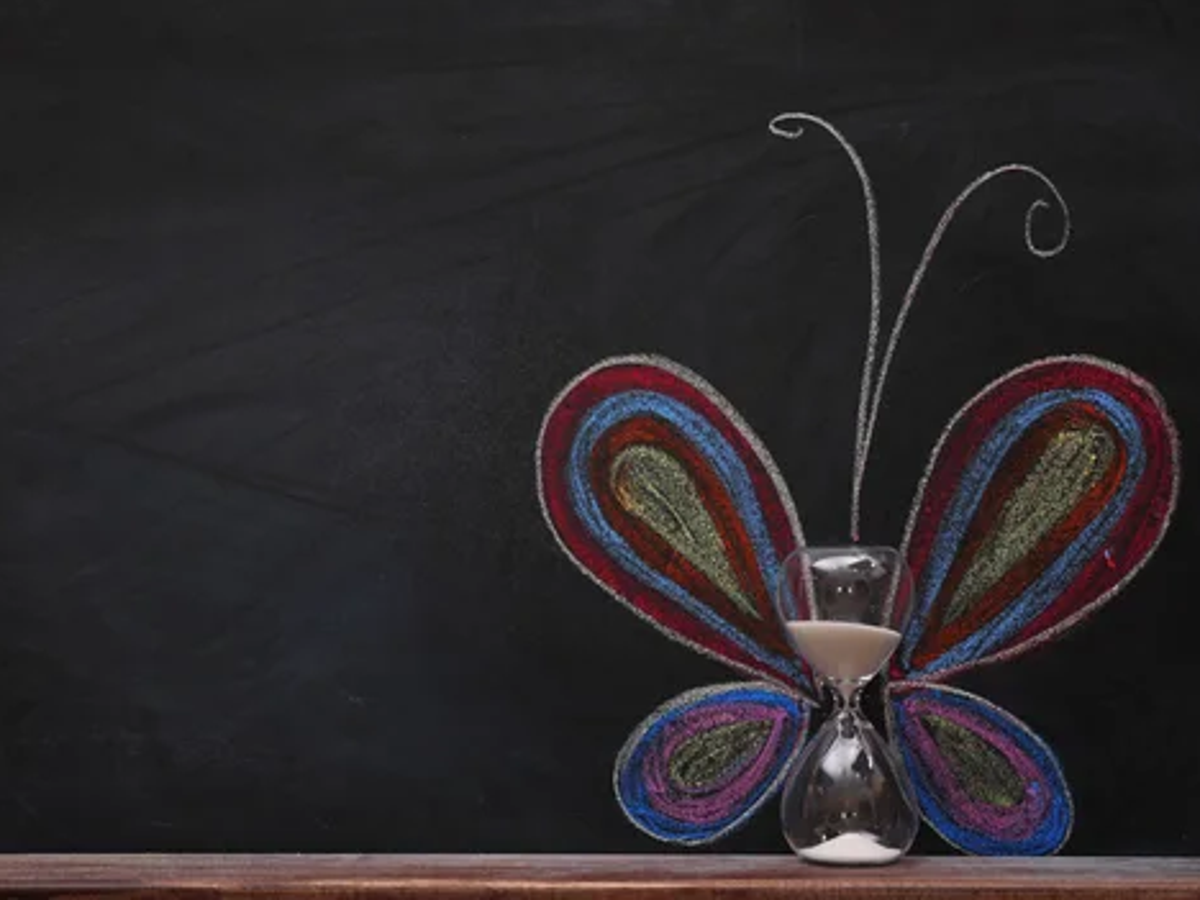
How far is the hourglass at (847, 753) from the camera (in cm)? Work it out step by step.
Opposite edges: (845, 547), (849, 865)
Actual span ~ 36.2 cm
Span in pixels = sqrt((849 - 845)**2 + (865 - 547)**2) = 318 px
Focal length ~ 2060 px
Distance = focal length * actual span / span in pixels = 2060 * 36.2 / 318 = 234.5 cm
